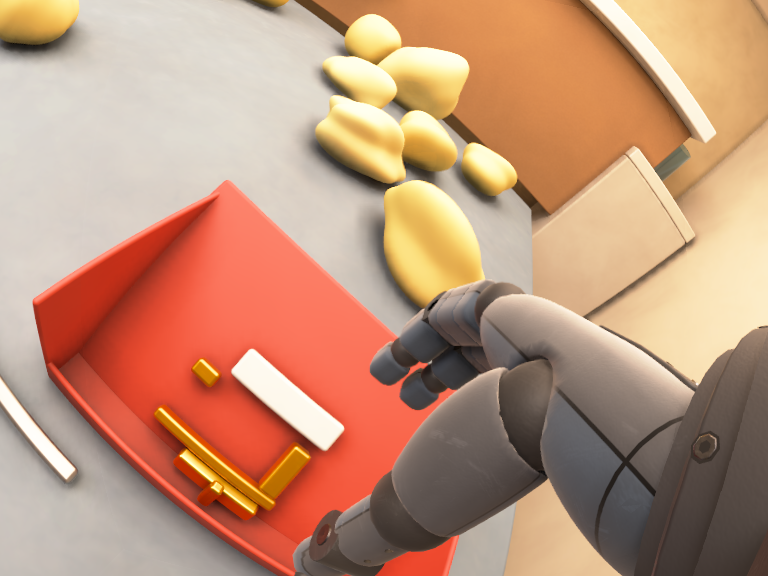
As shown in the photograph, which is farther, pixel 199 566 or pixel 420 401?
pixel 199 566

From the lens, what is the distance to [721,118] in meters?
1.344

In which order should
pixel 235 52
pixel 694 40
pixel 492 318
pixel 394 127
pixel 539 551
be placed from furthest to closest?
1. pixel 694 40
2. pixel 539 551
3. pixel 235 52
4. pixel 394 127
5. pixel 492 318

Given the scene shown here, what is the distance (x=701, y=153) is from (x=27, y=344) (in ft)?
8.114

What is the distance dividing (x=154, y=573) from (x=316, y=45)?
1.258m

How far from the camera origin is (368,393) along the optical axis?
289mm

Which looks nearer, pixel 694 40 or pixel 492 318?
pixel 492 318

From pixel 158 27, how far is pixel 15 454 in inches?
30.12

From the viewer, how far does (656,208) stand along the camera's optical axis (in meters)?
1.350

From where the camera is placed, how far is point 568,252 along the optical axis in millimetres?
1600

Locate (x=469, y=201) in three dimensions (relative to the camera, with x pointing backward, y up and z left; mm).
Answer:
(-973, 225, -223)

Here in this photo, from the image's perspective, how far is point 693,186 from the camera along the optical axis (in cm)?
158.0

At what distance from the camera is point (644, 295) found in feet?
4.758

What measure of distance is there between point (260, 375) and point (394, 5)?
169.6 centimetres

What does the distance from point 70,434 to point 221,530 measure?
129 mm

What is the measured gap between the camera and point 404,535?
75 mm

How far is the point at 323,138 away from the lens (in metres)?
0.601

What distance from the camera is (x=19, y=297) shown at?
0.704 ft

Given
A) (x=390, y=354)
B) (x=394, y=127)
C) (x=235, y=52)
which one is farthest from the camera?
(x=235, y=52)

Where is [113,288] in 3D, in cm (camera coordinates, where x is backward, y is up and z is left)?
(-22.1, 0.0, 18.6)

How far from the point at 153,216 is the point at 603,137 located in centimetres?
163.9

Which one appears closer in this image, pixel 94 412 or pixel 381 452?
pixel 94 412

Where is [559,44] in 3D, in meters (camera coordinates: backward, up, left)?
(-1.232, 0.984, -0.709)
